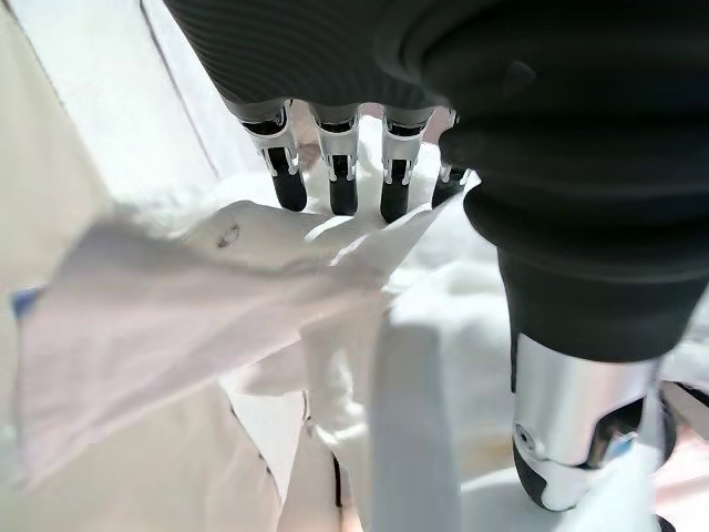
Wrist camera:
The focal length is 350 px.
The point at (466, 133) is how far from the camera? (Unit: millimeters) Return JSON.
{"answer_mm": 63}
The point at (678, 309) is how far from the camera? (Unit: millimeters) Return JSON.
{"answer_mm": 61}
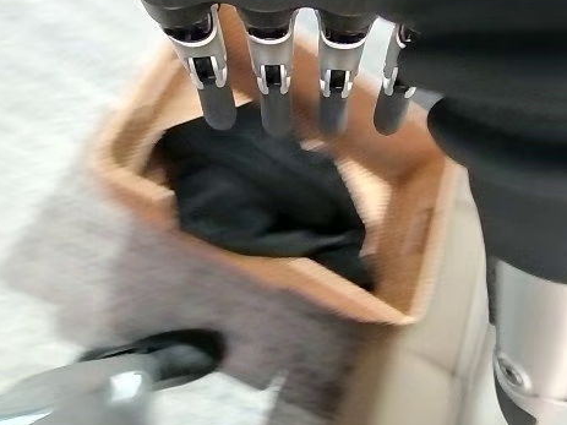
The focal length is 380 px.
The point at (331, 56) is how far from the camera? (Unit: millimeters) Return JSON.
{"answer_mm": 142}
The point at (123, 326) is how far from the camera? (Unit: millimeters) Return JSON.
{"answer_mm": 544}
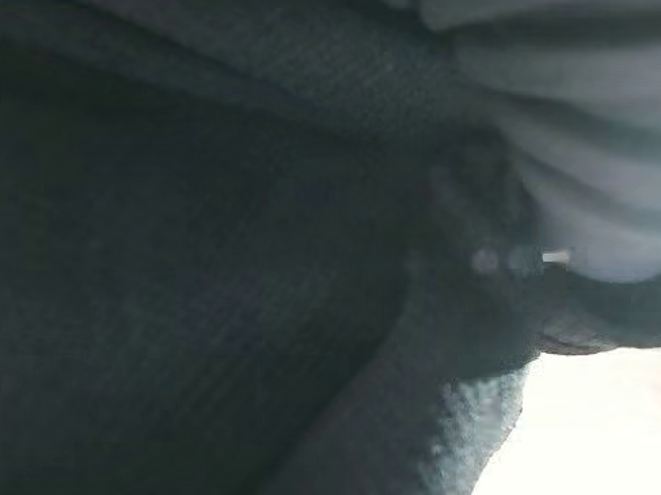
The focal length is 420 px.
The point at (584, 68) is how far from the camera? (Unit: millimeters) Return JSON.
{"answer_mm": 88}
The point at (606, 46) is how far from the camera? (Unit: millimeters) Return JSON.
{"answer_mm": 85}
